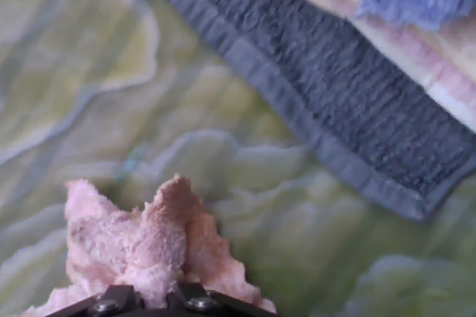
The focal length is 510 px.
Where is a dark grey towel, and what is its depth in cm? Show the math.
Pixel: (383, 137)
Endpoints: (271, 103), (335, 18)
Span in pixels = sqrt((335 - 271)**2 + (103 - 18)**2) = 106 px
Real span ~ 5.0 cm
Depth = focal length * real span / span in pixels = 510 * 5.0 / 106 = 24.1 cm
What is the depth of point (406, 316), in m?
0.27
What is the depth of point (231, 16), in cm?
25.2
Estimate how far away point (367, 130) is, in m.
0.25
